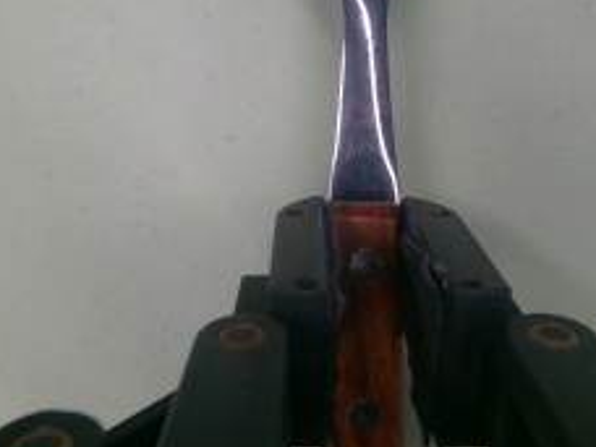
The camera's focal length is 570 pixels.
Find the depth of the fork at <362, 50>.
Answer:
0.089 m
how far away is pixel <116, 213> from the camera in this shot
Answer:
0.130 m
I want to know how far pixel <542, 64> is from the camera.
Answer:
0.113 m
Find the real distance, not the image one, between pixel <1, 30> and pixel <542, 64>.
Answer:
0.122 m
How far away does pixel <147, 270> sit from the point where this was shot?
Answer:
0.129 m
